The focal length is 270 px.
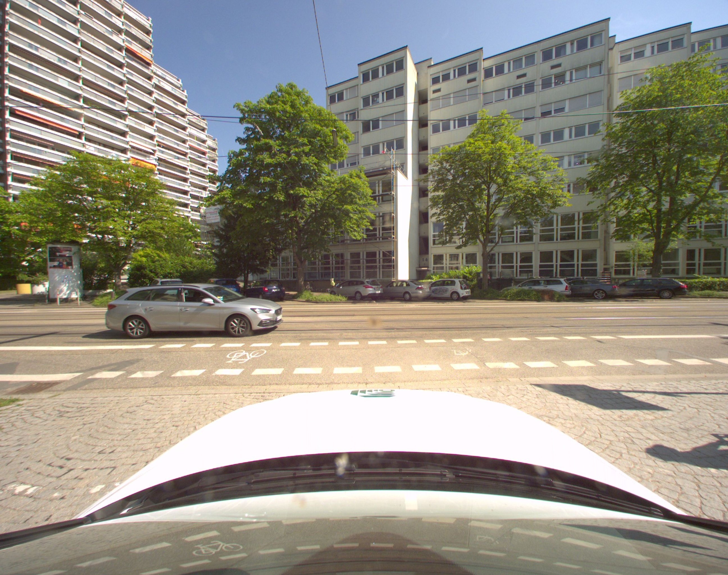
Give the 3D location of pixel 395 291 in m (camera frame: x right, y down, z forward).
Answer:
(1.82, 0.35, 19.12)

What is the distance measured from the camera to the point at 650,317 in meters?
9.86

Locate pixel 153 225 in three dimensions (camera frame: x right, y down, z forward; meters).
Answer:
(-14.66, -4.03, 18.55)

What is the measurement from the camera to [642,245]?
1109 inches

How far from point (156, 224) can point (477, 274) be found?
83.6 feet

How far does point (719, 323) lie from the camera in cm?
860

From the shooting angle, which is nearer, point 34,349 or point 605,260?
point 34,349

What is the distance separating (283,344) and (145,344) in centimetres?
344

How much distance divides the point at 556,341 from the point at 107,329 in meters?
11.4

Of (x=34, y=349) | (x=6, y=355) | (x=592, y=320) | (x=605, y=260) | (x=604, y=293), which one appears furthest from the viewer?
(x=605, y=260)

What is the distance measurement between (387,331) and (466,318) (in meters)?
3.74

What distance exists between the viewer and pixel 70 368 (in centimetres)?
516

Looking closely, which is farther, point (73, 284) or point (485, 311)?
point (73, 284)

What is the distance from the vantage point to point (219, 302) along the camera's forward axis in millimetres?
7614

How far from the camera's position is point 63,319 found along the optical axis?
11.0 m

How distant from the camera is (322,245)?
1901 centimetres

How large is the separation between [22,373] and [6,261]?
44.0 meters

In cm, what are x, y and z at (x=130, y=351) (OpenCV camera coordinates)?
(-536, 146, 611)

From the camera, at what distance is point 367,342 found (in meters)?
6.79

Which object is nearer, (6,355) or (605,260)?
(6,355)

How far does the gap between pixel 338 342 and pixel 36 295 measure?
35.8 metres

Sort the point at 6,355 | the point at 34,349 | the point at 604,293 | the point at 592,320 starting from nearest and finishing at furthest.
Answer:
the point at 6,355 → the point at 34,349 → the point at 592,320 → the point at 604,293

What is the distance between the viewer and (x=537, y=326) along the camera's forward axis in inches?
324
